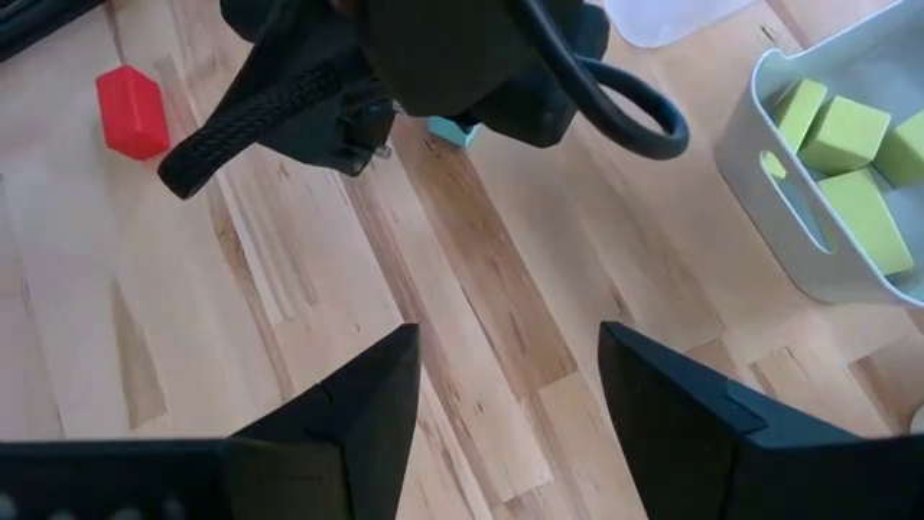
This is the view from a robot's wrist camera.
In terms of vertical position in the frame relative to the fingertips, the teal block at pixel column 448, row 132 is further up.
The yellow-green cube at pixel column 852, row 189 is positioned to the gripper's right.
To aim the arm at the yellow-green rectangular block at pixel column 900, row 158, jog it 22.9 centimeters right and 1.9 centimeters up.
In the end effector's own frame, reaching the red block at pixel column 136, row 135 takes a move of 25.9 centimeters left, 2.3 centimeters up and 25.8 centimeters forward.
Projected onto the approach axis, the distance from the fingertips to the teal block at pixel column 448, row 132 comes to 23.9 centimeters.
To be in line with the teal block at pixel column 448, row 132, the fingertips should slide 2.7 centimeters left.
